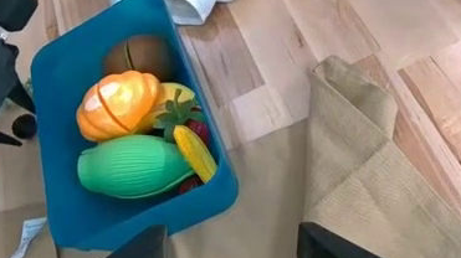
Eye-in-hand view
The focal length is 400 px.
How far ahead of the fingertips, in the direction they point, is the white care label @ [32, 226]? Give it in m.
Roughly 0.222m ahead of the tips.
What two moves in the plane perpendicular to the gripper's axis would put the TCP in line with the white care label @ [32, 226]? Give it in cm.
Move 15.9cm left and 11.7cm down.
